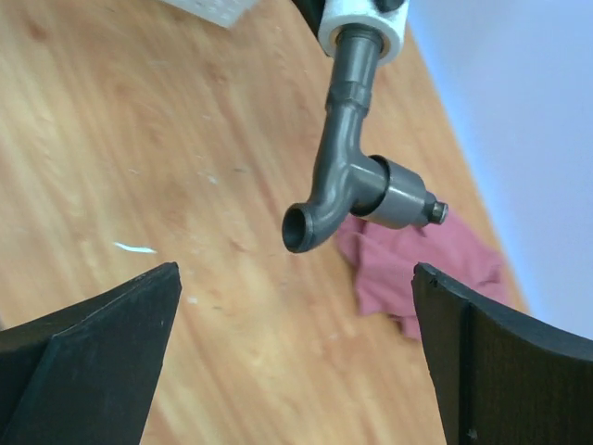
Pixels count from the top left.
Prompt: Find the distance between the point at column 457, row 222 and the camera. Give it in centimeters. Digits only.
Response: 59.0

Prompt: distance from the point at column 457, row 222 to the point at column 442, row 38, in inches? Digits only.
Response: 13.5

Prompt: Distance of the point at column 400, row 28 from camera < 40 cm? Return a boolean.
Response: True

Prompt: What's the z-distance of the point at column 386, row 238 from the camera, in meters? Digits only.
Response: 0.514

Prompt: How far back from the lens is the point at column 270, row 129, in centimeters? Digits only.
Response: 47.8

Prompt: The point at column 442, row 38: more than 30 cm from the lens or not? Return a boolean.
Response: True

